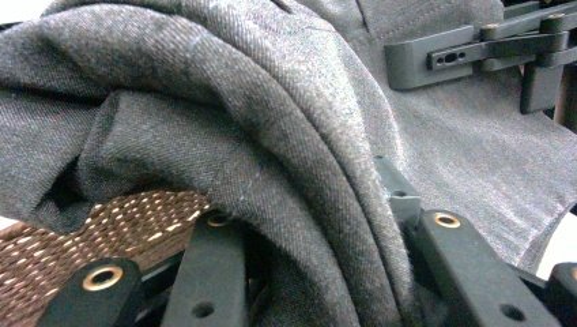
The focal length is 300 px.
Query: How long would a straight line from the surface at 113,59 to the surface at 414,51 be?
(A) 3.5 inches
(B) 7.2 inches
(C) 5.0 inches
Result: C
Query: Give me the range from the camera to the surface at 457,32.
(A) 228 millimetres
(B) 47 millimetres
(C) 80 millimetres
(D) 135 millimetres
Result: D
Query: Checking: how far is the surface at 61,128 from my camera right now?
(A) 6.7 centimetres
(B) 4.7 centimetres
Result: A
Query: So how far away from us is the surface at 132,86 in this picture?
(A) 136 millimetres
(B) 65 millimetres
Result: B
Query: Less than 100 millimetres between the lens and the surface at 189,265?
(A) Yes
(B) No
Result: A
